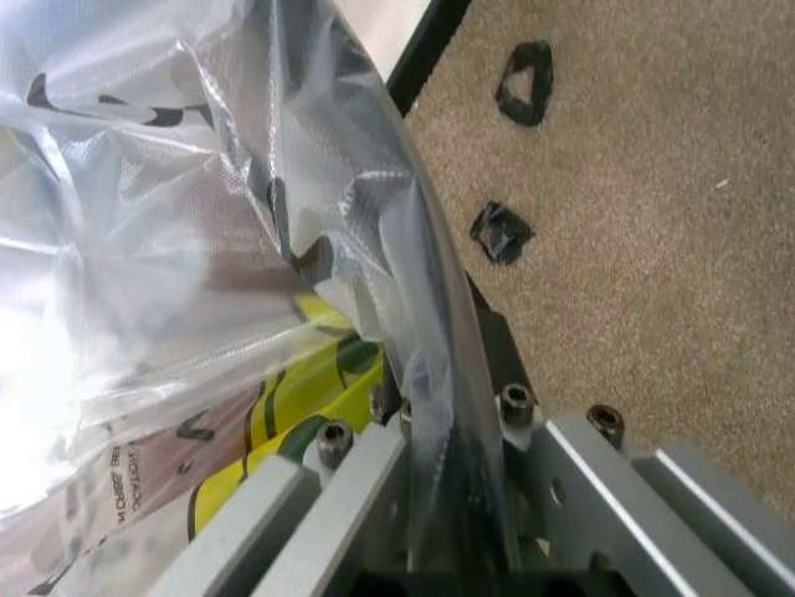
Can you tell whether the small black scrap at x=498, y=229 is broader than 1in? Answer yes or no. Yes.
What's the z-distance of the small black scrap at x=498, y=229 from the camera? 17.3in.
